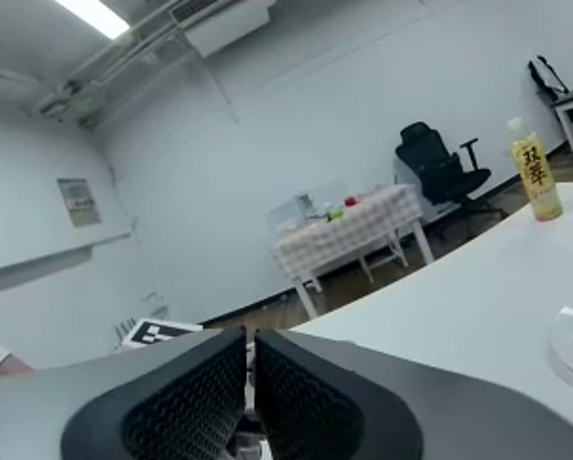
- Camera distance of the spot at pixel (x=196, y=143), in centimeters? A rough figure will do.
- 301 cm.
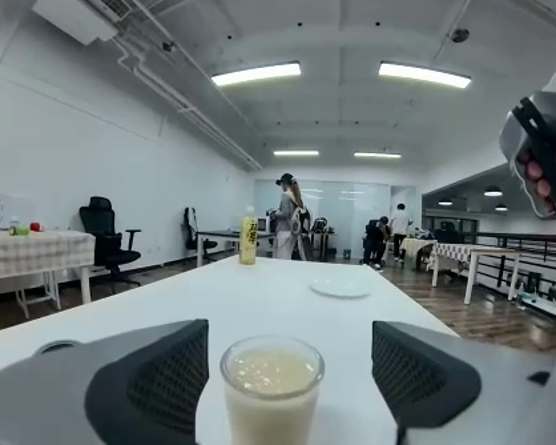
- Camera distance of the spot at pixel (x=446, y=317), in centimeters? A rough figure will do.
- 165 cm.
